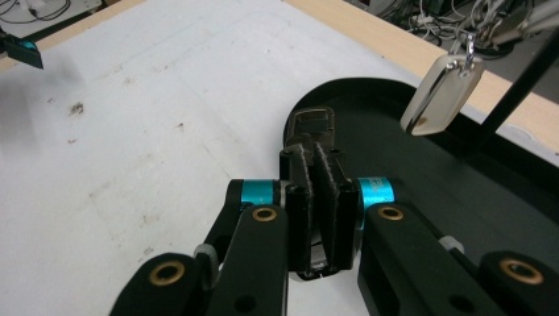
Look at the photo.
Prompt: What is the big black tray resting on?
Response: The black tray is on a white-topped table with a wooden edge.

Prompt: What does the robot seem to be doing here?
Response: It seems to be gripping a small keychain-like object at the edge of a black tray.

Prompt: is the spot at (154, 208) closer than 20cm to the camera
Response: nope

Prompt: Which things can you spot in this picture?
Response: Black gripper, black tray, hanging shiny tag, small gripped object, white tabletop, cables

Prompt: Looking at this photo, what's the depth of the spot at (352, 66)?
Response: 35.7cm

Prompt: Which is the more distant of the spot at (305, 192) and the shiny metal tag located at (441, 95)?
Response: the shiny metal tag located at (441, 95)

